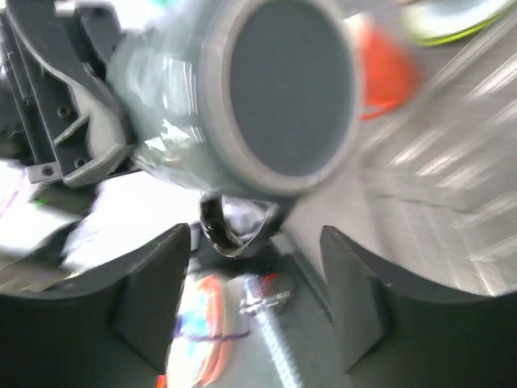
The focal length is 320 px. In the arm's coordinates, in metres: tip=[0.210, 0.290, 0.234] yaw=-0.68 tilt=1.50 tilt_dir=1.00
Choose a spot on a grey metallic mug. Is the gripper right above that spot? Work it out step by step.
Grey metallic mug: pixel (237, 90)
Where the gripper would land: (491, 295)
Offset right in the image ≈ 0.050 m (measured in the arm's xy plane; from this camera angle, the point appears left of the landing spot)
Offset up in the image ≈ 0.025 m
Image right, in the arm's axes = (cos(yaw), sin(yaw)) = (cos(-0.68), sin(-0.68)) = (0.778, -0.629)
Image up, in the arm's axes = (-sin(yaw), cos(yaw)) = (0.629, 0.778)
Move = offset right · image right + offset up · image up = 0.050 · (0.778, -0.629) + 0.025 · (0.629, 0.778) = (0.055, -0.012) m
Target = tip + move = (0.210, 0.290) + (0.055, -0.012) = (0.265, 0.278) m
Distance to move = √(0.055² + (-0.012)²) = 0.056 m
Lined up (within 0.02 m)? 0.056 ≥ 0.02, so no
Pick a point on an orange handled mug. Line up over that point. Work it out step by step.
Orange handled mug: pixel (390, 74)
Where the gripper would land: (491, 295)
Offset right in the image ≈ -0.010 m
Offset up in the image ≈ 0.267 m
Image right, in the arm's axes = (cos(yaw), sin(yaw)) = (cos(-0.68), sin(-0.68)) = (0.778, -0.629)
Image up, in the arm's axes = (-sin(yaw), cos(yaw)) = (0.629, 0.778)
Move = offset right · image right + offset up · image up = -0.010 · (0.778, -0.629) + 0.267 · (0.629, 0.778) = (0.160, 0.214) m
Target = tip + move = (0.210, 0.290) + (0.160, 0.214) = (0.370, 0.504) m
Distance to move = √(0.160² + 0.214²) = 0.267 m
Already lined up (within 0.02 m)? 0.267 ≥ 0.02, so no
